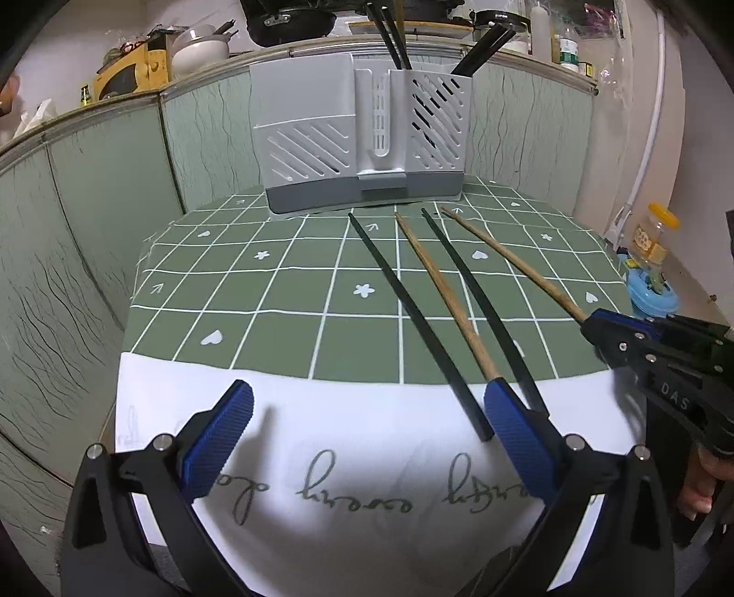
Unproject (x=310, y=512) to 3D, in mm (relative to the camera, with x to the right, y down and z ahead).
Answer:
(-24, 86, 93)

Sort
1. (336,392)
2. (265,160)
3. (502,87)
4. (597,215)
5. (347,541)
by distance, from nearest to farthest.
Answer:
(347,541) → (336,392) → (265,160) → (502,87) → (597,215)

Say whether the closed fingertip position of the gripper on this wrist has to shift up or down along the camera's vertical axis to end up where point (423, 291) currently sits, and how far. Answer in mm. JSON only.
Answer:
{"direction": "up", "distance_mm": 45}

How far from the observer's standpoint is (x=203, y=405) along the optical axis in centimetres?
13.0

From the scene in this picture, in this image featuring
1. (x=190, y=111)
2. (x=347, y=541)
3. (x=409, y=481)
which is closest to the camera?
(x=347, y=541)

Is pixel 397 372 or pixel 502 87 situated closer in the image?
pixel 397 372

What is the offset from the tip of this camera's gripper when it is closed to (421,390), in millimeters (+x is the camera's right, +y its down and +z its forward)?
(28, 9, 9)

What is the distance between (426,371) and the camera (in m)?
0.148

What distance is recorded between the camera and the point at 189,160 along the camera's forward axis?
675mm

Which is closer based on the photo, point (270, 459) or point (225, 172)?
point (270, 459)

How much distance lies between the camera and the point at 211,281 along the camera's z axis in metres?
0.215

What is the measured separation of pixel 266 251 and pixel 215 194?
720mm

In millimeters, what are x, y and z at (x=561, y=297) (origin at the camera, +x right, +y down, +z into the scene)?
(154, -6, 186)

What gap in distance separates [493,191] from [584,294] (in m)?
0.247

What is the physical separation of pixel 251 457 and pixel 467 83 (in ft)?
1.235

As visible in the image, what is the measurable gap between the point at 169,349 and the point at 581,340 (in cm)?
28.9

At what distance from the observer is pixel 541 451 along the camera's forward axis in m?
0.063

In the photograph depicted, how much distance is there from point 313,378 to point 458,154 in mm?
295

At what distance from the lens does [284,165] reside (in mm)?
259

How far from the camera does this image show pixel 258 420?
0.126m

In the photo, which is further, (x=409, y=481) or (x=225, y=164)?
(x=225, y=164)

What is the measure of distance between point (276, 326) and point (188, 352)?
0.065 m

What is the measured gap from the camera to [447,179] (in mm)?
310

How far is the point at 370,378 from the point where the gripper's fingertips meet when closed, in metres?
0.016

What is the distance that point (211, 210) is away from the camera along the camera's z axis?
0.341 metres

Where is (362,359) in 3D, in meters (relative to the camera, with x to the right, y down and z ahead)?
(-0.003, 0.030, 0.156)

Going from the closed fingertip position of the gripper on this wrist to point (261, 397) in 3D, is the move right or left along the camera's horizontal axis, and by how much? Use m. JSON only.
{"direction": "left", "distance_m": 0.056}
